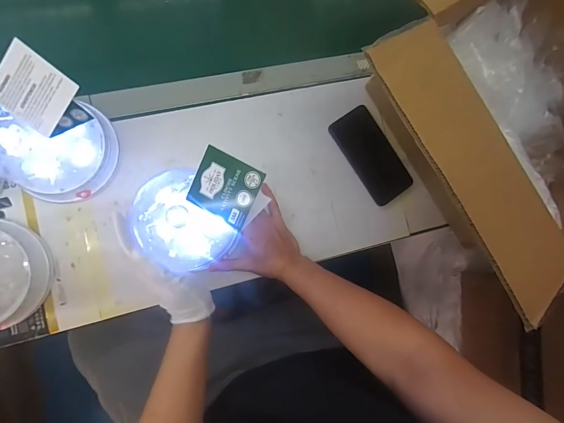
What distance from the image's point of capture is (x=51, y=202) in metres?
0.48

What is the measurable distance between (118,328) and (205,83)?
0.45 meters

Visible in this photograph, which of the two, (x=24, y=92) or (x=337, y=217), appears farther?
(x=337, y=217)

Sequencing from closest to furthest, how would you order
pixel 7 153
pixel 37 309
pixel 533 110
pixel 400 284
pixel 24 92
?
pixel 24 92 → pixel 7 153 → pixel 37 309 → pixel 533 110 → pixel 400 284

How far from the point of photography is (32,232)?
480 mm

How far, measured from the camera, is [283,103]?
22.13 inches

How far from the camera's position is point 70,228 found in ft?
1.64

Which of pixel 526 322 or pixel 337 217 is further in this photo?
pixel 337 217

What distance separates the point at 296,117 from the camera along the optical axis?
0.57m

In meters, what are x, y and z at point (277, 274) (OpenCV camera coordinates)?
(-0.007, 0.094, 0.499)

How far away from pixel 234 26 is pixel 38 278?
0.69 m

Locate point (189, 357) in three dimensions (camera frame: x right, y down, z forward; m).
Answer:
(-0.107, 0.169, 0.386)

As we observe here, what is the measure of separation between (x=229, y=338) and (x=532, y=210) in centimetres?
48.6

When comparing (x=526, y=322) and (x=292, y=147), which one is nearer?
(x=526, y=322)

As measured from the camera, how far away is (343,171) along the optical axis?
57.9 cm

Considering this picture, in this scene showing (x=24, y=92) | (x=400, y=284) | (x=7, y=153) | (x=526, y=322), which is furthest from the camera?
(x=400, y=284)

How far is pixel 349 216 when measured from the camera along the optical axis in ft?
1.89

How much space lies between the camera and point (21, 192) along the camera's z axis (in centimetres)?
48.9

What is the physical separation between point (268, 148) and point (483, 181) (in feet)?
1.04

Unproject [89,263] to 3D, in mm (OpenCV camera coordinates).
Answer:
(-292, 79, 504)

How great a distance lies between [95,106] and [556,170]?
77.8 centimetres

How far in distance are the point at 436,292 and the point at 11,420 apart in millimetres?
1292

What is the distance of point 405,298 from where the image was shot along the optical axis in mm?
957
